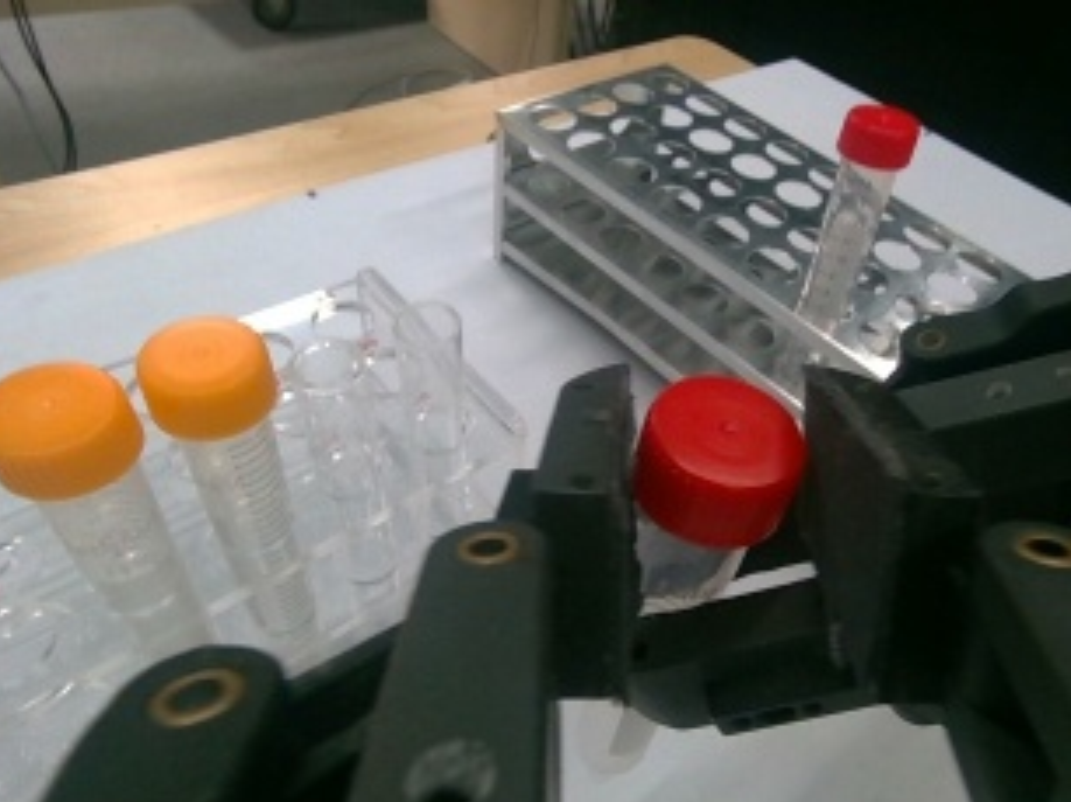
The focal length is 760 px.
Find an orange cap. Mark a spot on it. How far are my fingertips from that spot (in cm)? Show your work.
Where the fingertips would meet: pixel (707, 434), depth ≈ 11.2 cm
Orange cap: pixel (54, 425), depth ≈ 11.6 cm
Ahead = object depth − fingertip depth = 11.6 − 11.2 = 0.4 cm
Right of the fingertips ≈ -10.0 cm
Down from the fingertips ≈ -0.1 cm
Distance = √(ahead² + right² + down²) = √(0.4² + (-10.0)² + (-0.1)²) = 10.0 cm
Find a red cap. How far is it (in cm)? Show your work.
Pixel: (719, 450)
Opposite edges: (691, 542), (744, 382)
Apparent size = √((744 − 691)² + (542 − 382)²) = 169 px
True size ≈ 2.3 cm
Depth = focal length × true size / apparent size = 760 × 2.3 / 169 = 10.3 cm
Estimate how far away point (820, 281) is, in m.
0.243
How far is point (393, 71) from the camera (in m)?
1.967
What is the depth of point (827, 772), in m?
0.221
